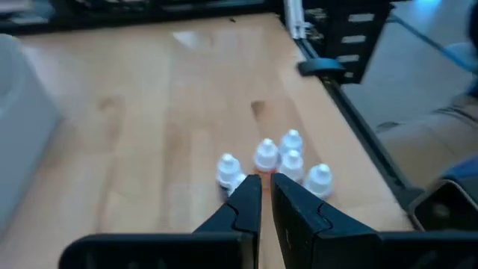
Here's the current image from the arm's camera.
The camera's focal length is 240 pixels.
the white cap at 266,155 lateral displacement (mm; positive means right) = 7
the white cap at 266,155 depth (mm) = 170
